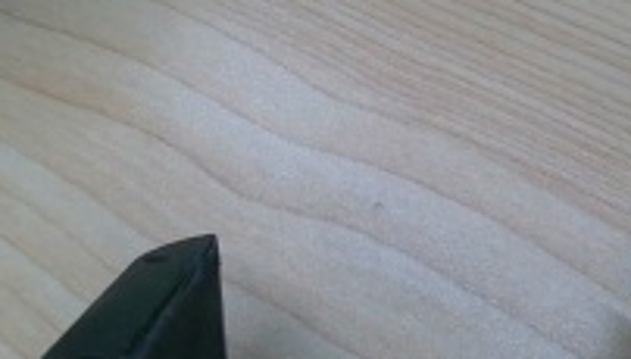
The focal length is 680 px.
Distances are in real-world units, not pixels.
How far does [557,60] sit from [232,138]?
0.07m

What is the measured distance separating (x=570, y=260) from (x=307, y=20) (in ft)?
0.24

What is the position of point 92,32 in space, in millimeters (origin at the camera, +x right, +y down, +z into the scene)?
(-46, -30, 150)

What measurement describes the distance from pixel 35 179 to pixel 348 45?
6.5 cm

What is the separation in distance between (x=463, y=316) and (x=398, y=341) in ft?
0.04

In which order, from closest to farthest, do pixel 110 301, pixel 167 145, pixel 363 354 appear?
pixel 110 301 < pixel 363 354 < pixel 167 145

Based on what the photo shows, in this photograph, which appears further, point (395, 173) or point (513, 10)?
point (513, 10)

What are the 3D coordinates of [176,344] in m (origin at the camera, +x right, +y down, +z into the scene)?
(-0.015, 0.018, 0.074)

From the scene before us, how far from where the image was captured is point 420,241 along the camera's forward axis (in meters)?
0.12

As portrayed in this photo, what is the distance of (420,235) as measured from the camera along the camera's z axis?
0.12 metres

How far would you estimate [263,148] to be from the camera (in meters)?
0.13

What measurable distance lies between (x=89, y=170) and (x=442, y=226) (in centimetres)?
6.5

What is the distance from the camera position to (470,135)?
0.415ft

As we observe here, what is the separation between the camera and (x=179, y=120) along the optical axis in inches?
5.30

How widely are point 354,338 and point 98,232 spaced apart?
0.05 metres

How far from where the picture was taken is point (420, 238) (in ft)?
0.38

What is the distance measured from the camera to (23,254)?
12.1 cm

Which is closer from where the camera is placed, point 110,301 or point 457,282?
point 110,301

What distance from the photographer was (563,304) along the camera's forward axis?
106mm

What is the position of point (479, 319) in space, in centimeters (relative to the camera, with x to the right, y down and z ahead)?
(2.6, 2.3, 10.6)

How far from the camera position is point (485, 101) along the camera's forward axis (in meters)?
0.13

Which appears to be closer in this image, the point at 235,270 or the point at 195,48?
the point at 235,270

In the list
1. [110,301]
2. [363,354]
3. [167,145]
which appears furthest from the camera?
[167,145]
